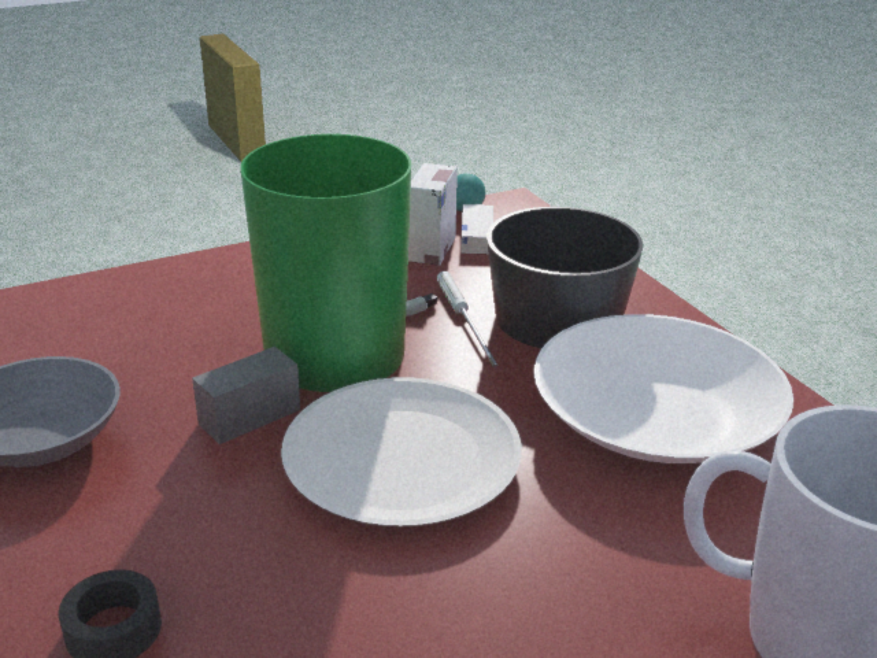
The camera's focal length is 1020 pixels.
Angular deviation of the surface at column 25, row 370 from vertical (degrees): 27
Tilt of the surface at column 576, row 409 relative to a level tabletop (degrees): 29
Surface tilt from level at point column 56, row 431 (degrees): 0
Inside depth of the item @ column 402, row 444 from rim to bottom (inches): 0.4
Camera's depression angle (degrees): 31
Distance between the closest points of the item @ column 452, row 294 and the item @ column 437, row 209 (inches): 1.2
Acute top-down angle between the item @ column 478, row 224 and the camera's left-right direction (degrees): 88
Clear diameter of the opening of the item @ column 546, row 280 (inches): 4.5
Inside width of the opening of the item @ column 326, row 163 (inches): 4.4
